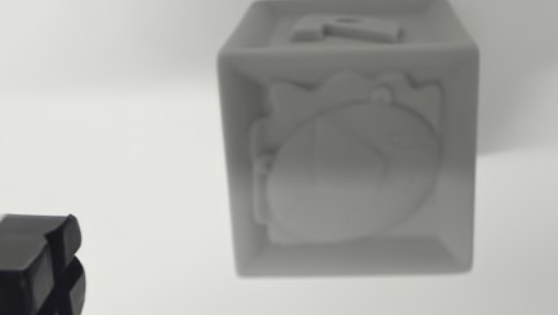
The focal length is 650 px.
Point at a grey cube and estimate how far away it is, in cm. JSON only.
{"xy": [351, 94], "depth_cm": 13.8}
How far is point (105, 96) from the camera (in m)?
0.195
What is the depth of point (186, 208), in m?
0.205
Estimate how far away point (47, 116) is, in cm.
19.7
